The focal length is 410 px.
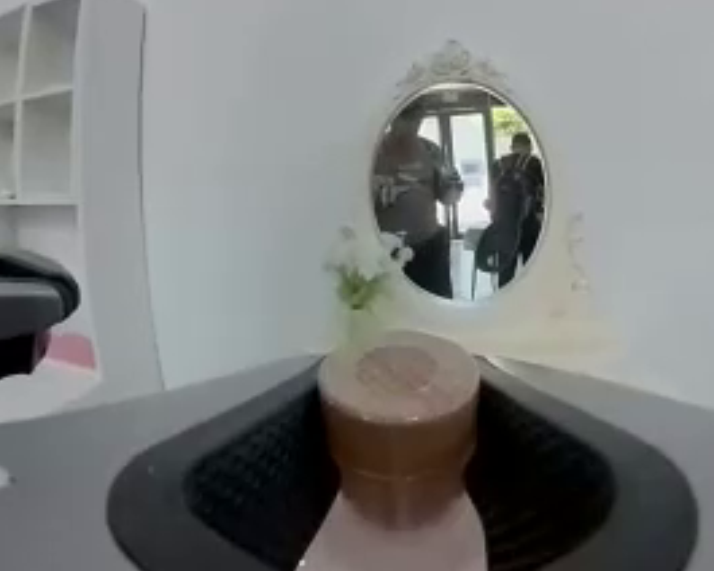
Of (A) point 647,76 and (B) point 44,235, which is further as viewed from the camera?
(B) point 44,235

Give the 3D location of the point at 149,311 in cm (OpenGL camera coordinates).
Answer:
(-71.9, -11.6, -141.2)

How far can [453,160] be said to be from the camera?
1.024 meters

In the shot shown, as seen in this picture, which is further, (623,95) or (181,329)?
(181,329)

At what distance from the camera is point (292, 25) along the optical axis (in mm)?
1003

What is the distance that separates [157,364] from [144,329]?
145 millimetres

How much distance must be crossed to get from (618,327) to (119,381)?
1.527 m

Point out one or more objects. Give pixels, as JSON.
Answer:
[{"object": "small bottle", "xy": [383, 569]}]

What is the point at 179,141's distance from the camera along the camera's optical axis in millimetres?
1191

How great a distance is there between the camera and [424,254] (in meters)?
1.114

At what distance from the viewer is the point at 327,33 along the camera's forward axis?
0.989 metres

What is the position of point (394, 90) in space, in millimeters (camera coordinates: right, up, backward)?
(94, 510, -986)

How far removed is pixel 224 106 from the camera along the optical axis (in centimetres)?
112.3

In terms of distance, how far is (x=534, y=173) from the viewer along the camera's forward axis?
0.987 m

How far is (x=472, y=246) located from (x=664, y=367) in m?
0.709

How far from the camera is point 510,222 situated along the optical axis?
1.042m

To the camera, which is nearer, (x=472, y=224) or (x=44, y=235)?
(x=472, y=224)

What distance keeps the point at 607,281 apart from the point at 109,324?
1486 mm
